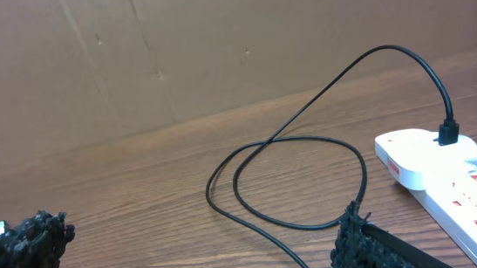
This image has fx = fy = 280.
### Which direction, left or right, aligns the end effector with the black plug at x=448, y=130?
Right

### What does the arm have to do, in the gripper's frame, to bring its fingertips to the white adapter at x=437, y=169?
Right: 21.6 centimetres, down: 7.4 centimetres and forward: 14.9 centimetres

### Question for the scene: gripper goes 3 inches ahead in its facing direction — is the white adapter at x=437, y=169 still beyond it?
Yep

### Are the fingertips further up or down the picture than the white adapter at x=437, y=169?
Down

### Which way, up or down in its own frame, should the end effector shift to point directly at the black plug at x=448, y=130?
Down

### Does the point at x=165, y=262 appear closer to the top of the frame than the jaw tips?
Nope

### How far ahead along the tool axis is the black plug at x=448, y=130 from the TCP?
16.3 centimetres

